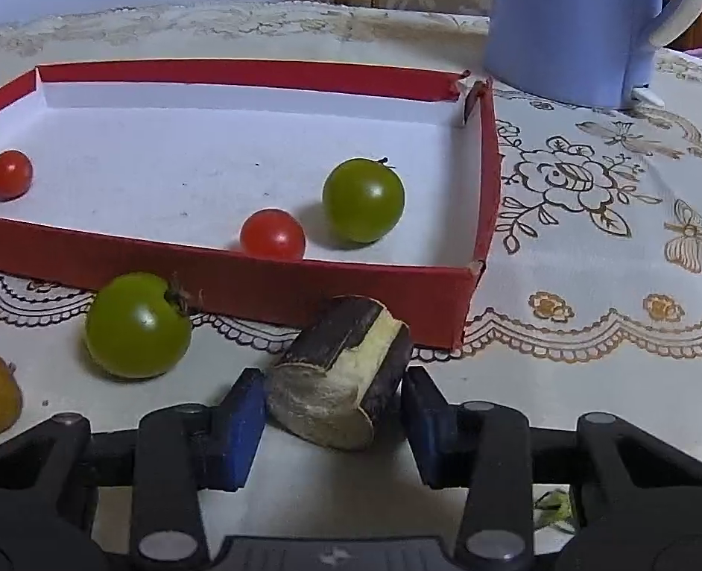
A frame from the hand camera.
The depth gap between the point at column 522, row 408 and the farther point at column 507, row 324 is 3.1 centimeters.
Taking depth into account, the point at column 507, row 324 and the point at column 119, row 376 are 13.6 centimeters apart.
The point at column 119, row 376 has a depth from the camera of 16.7 centimeters.
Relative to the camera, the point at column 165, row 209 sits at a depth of 25.1 centimeters.
